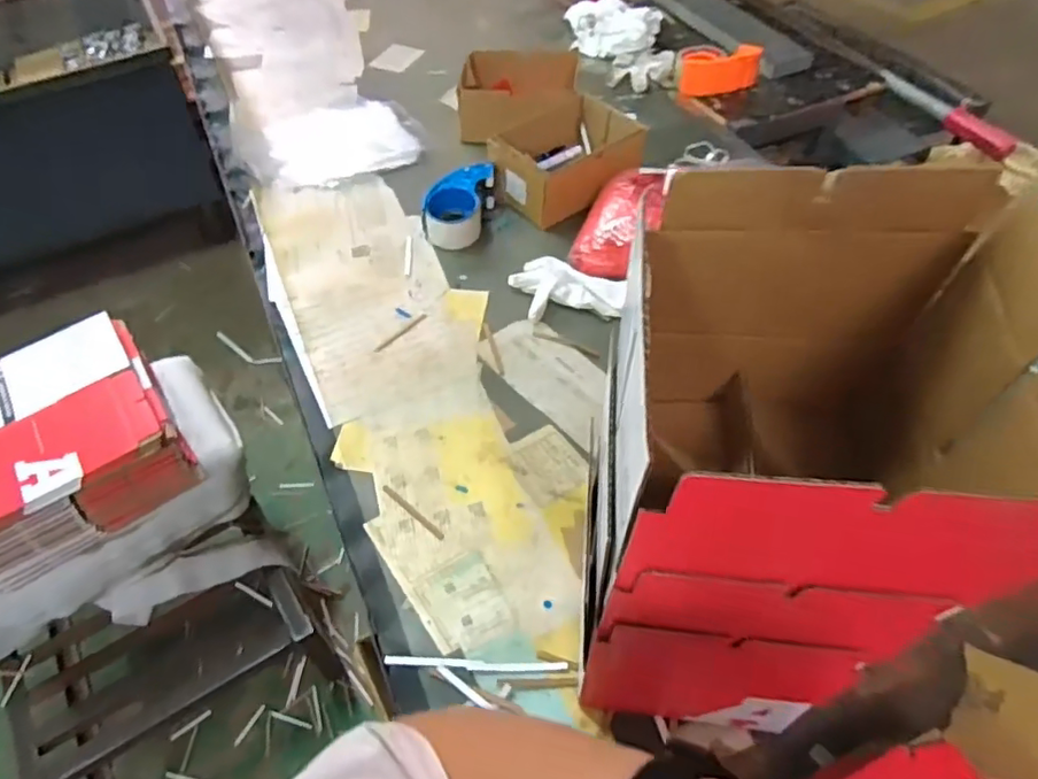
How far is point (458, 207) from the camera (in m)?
0.96
